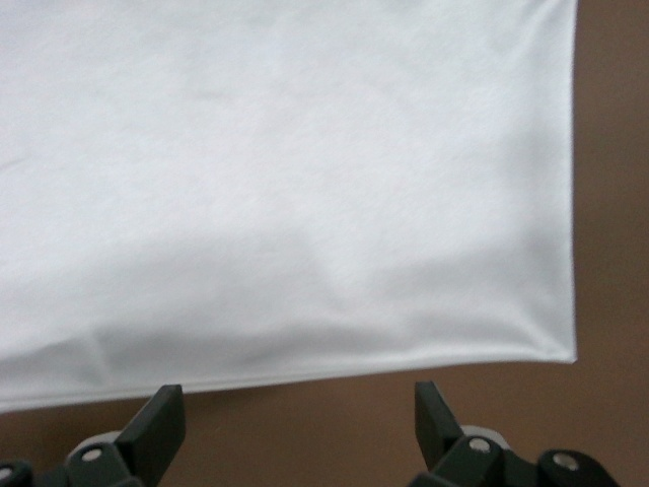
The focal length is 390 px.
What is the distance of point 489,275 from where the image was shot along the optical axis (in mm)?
285

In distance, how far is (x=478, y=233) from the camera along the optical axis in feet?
0.927

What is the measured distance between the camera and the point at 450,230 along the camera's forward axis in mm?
282

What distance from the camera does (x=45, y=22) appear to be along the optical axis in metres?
0.255

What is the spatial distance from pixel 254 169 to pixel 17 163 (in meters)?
0.160

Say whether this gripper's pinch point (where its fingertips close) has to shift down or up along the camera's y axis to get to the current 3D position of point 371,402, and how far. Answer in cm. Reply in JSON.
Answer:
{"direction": "down", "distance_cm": 6.2}

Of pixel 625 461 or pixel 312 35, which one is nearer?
pixel 312 35

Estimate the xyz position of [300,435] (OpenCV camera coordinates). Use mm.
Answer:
(-20, 148, 303)

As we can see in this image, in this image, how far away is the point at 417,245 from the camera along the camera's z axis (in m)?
0.282

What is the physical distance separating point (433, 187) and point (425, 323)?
0.322ft

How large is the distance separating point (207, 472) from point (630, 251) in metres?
0.368

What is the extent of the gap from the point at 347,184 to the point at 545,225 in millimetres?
147

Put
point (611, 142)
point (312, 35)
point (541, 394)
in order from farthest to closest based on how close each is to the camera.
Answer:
point (541, 394), point (611, 142), point (312, 35)

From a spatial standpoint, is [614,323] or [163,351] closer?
[163,351]

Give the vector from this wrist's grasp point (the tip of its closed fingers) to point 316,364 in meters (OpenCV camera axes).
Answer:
(0.004, 0.028, 0.123)

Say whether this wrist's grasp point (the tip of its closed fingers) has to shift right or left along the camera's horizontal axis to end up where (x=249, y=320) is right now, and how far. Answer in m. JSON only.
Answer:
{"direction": "left", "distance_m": 0.044}

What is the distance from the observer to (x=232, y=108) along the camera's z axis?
0.268m

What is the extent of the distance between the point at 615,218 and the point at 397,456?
24.8cm

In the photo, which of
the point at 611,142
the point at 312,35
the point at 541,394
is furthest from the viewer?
the point at 541,394

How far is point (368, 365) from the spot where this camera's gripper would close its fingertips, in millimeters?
134

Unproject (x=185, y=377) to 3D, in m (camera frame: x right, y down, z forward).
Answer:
(-0.102, 0.096, 0.281)

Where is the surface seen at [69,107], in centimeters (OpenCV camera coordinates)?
(-17.4, -9.3, 26.2)

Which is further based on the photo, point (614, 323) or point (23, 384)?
point (614, 323)

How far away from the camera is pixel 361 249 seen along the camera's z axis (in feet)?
0.922

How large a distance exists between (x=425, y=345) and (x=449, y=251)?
0.233 ft

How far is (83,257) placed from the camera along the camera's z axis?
0.898 feet

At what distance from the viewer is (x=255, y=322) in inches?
11.13
